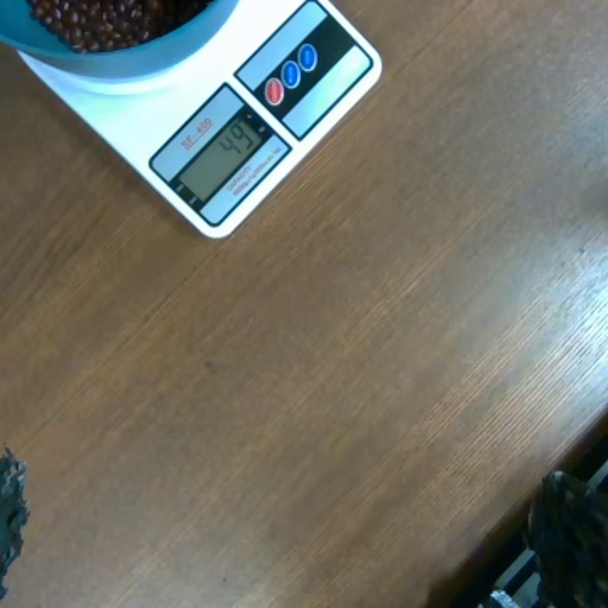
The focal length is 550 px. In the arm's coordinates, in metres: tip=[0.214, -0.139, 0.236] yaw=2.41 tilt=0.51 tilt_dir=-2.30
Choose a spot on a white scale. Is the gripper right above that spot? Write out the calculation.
White scale: pixel (213, 134)
Where the gripper would land: (286, 380)
Gap right in the picture ≈ -0.044 m
Gap up in the picture ≈ 0.147 m
Picture right, in the arm's axes = (cos(yaw), sin(yaw)) = (cos(2.41), sin(2.41)) = (-0.744, 0.668)
Picture up, in the arm's axes = (-sin(yaw), cos(yaw)) = (-0.668, -0.744)
Move = gap right × picture right + gap up × picture up = -0.044 × (-0.744, 0.668) + 0.147 × (-0.668, -0.744) = (-0.065, -0.139) m
Target = tip + move = (0.214, -0.139) + (-0.065, -0.139) = (0.149, -0.278) m
Length of the move = √((-0.065)² + (-0.139)²) = 0.153 m
Lined up (within 0.02 m)? 0.153 ≥ 0.02, so no
